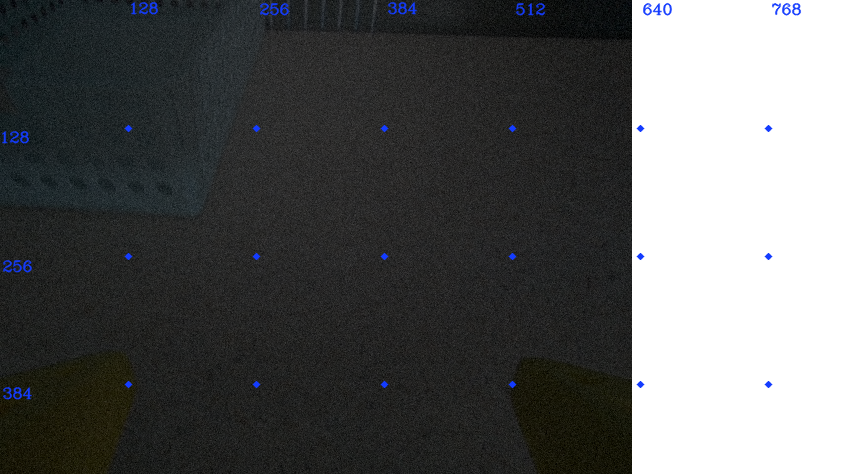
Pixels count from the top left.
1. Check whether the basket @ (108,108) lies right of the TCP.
no
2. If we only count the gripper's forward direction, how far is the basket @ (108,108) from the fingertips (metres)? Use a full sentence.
Projected onto the approach axis, the distance from the fingertips to the basket @ (108,108) comes to 0.092 m.
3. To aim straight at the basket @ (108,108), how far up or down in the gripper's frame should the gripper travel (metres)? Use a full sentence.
From the hand camera's perspective, the basket @ (108,108) is offset from the gripper centerline by 0.049 m up.
